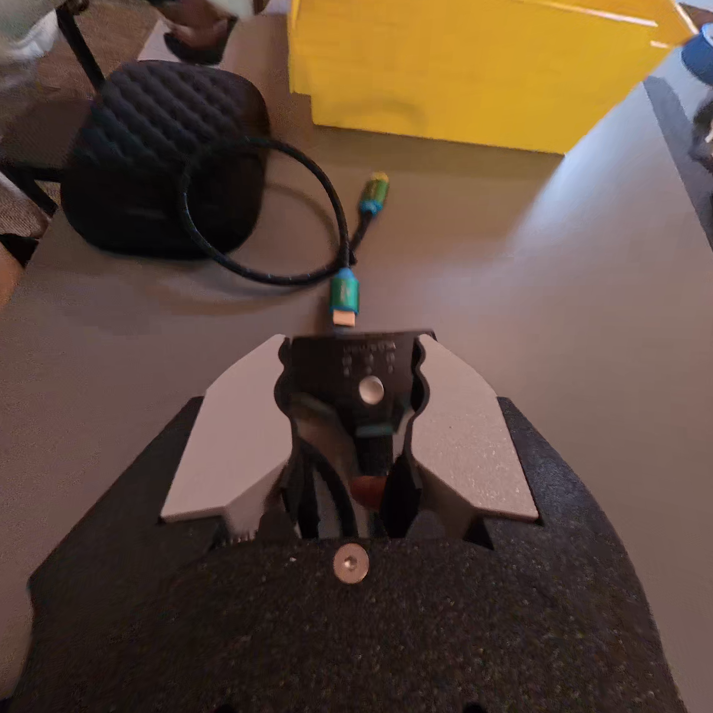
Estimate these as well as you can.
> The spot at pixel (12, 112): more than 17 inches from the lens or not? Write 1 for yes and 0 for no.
1
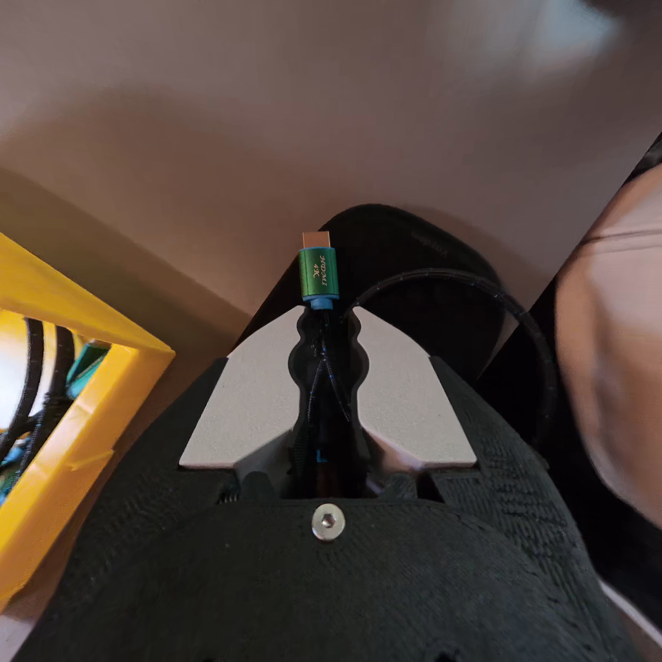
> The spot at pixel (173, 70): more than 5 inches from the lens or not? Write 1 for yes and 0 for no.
1
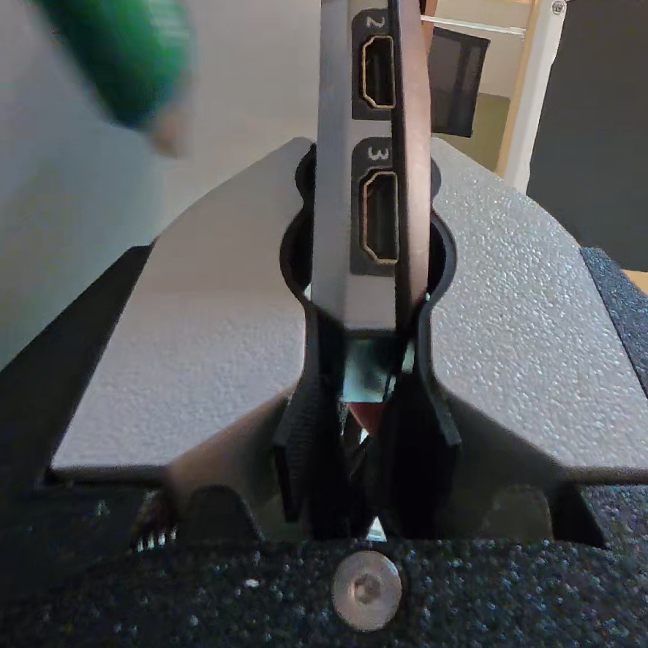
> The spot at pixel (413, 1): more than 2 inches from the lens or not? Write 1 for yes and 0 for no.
1
